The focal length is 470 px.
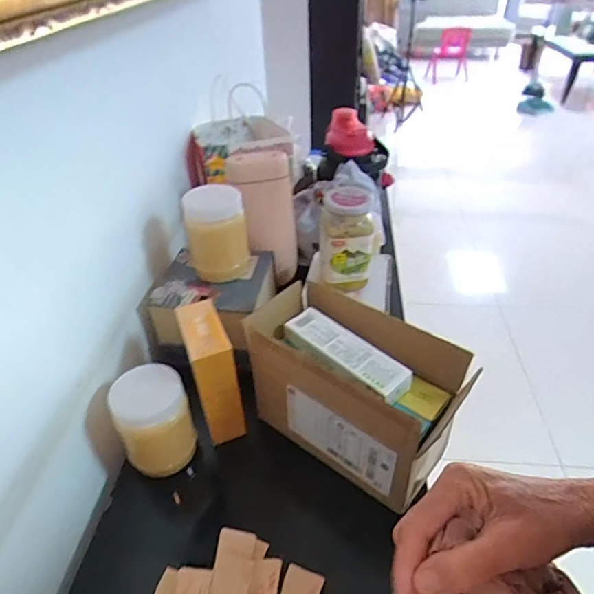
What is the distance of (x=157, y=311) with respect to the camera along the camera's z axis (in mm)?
579

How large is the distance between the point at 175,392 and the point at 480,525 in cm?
30.8

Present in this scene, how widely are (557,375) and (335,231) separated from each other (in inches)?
52.80

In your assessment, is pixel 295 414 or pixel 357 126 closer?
pixel 295 414

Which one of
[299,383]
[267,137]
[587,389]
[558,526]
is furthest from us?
[587,389]

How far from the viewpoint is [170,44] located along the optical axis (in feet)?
2.65

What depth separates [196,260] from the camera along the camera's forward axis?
0.60m

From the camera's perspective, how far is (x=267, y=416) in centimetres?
54.2

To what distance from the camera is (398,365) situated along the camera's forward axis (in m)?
0.45

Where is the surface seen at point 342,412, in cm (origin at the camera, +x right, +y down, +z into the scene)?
(4.2, 10.7, 43.6)

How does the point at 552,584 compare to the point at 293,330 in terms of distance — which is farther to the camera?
the point at 293,330

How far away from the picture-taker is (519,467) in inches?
54.17

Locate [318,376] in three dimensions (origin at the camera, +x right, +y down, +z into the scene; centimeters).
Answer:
(2.0, 7.3, 43.4)

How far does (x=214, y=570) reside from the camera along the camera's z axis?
1.342 ft

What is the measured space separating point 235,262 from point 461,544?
0.41m

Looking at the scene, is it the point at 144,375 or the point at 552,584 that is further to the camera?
the point at 144,375

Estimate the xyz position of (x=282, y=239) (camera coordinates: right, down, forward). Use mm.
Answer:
(-23, -90, 737)

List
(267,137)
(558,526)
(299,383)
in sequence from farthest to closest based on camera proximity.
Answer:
1. (267,137)
2. (299,383)
3. (558,526)

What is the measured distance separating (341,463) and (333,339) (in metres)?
0.13

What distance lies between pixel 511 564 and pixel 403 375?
0.633ft

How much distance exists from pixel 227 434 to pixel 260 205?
1.108ft

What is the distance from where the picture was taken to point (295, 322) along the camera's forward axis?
0.51m

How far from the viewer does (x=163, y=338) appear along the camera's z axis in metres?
0.60
